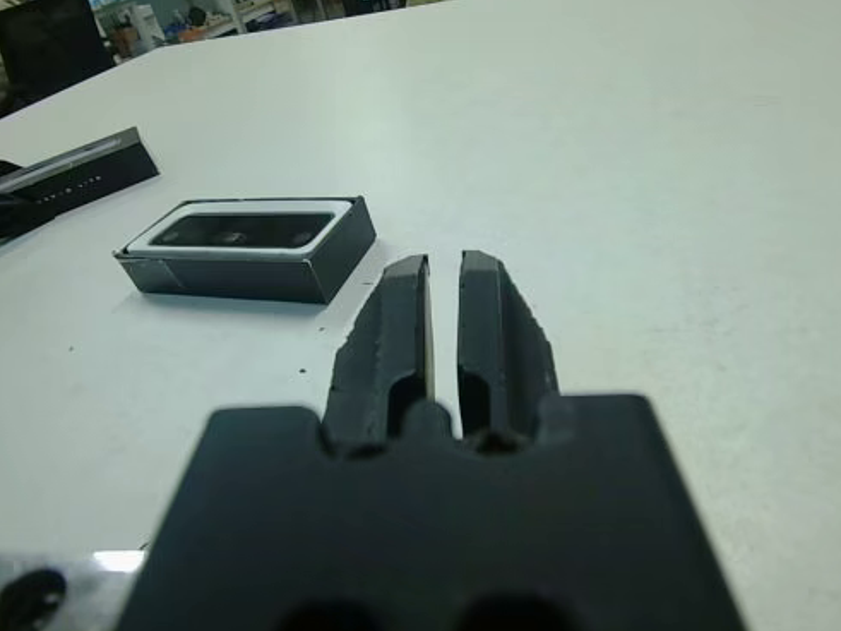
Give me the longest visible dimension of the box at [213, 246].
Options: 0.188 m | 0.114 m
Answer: 0.114 m
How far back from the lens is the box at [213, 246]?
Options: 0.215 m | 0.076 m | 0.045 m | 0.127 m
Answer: 0.215 m
